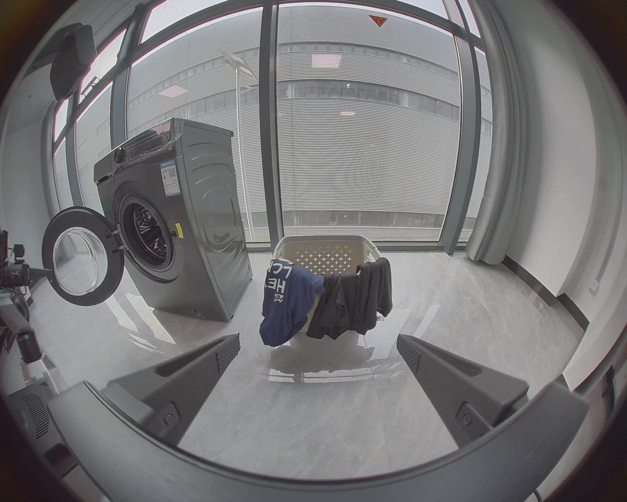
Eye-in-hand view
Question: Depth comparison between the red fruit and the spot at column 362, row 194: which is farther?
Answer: not in the image

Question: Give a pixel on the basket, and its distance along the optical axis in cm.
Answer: column 327, row 255, 78.3cm

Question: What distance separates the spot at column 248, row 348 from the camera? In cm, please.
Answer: 62.1

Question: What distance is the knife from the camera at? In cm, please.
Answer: not in frame

